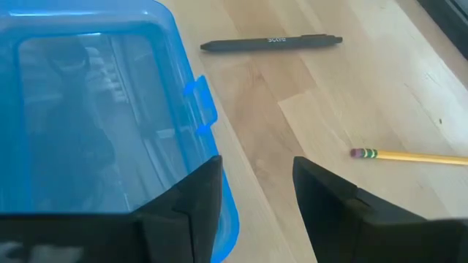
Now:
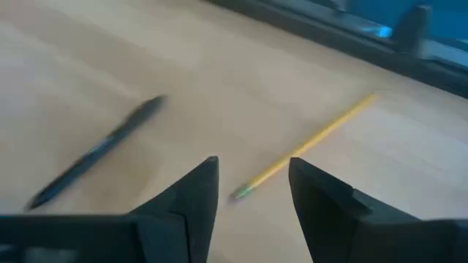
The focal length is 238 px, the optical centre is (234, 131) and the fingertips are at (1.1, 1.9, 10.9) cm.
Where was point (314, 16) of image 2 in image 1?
out of view
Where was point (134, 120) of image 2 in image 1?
[306, 41]
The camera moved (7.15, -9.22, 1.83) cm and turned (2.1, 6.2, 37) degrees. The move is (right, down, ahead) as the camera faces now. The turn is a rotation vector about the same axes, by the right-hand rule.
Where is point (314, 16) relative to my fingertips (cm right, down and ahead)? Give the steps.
Same point in image 1: out of view, so can't triangulate
Depth by eye ≈ 27.9 cm
Right of the camera ≈ 9.5 cm
Down from the camera ≈ -13.7 cm
Offset = (right, down, depth) - fingertips = (9.5, -13.7, 27.9) - (1.1, 1.9, 10.9) = (8.4, -15.6, 17.0) cm
Between the fingers? no
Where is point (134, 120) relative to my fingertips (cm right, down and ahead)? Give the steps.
Same point in image 1: (306, 41)
Lens distortion: small
Corrected for the turn = (306, 41) rotated by (-2.1, -6.2, -37) degrees = (216, 35)
Disparity in y = 35 - 120 = -85 px
Pixels from centre = 35 - 131 = -96 px
Depth = (focal length × move down - pixels from centre × move ahead) / disparity = (238 × (-9.22) - (-96) × 1.83) / (-85) = (-2194.36 - (-175.68)) / (-85) = -2018.68 / (-85) = 23.7 cm
Right of the camera = (x - centre x) × depth / focal length = (134 - 234) × 23.7 / 238 = -10.0 cm
Down from the camera = (y - centre y) × depth / focal length = (120 - 131) × 23.7 / 238 = -1.1 cm
Offset = (right, down, depth) - fingertips = (-10.0, -1.1, 23.7) - (1.1, 1.9, 10.9) = (-11.1, -3.0, 12.8) cm
Between the fingers? no
